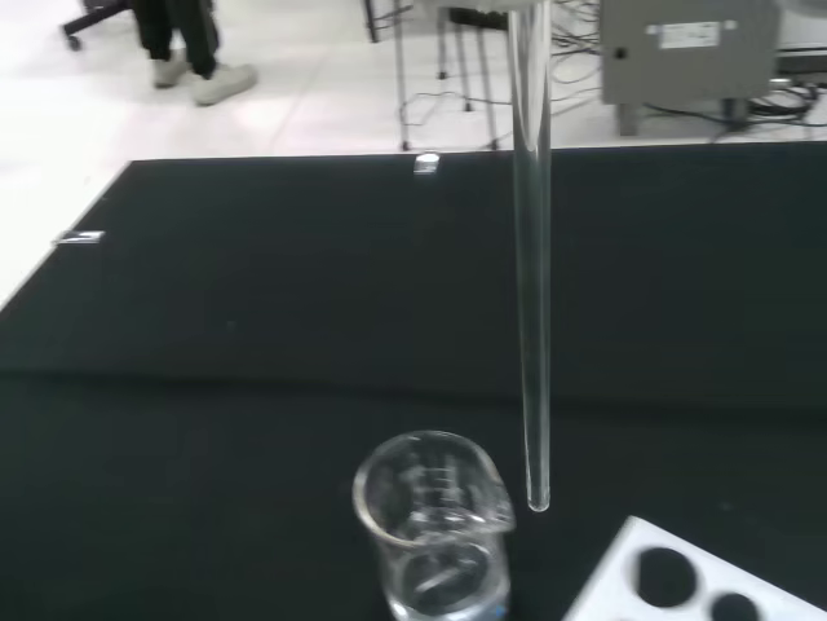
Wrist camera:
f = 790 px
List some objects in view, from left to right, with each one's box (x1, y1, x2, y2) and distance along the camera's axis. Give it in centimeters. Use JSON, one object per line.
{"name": "clear glass beaker", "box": [353, 431, 514, 621], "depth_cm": 42.7}
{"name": "white rack with holes", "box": [565, 518, 827, 621], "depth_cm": 32.8}
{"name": "gray metal box", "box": [601, 0, 780, 105], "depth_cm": 216.5}

